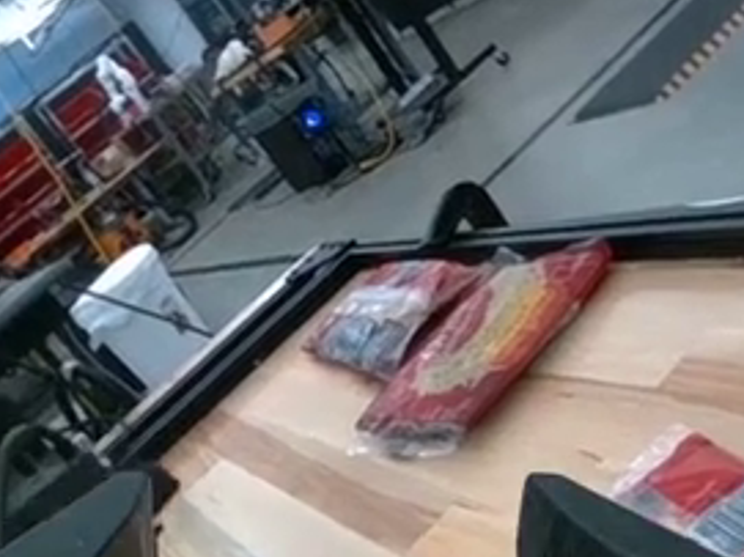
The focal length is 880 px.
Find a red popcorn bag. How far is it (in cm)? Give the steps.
Position in the image: (506, 319)
Edges: (387, 454), (571, 247)
Span in the image = √((571 − 387)² + (454 − 247)²) = 277 px
Real span ≈ 17.9 cm
Distance = focal length × real span / span in the image = 880 × 17.9 / 277 = 56.9 cm
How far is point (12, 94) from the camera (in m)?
5.065
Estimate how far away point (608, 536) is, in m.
0.083
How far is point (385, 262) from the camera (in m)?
0.834
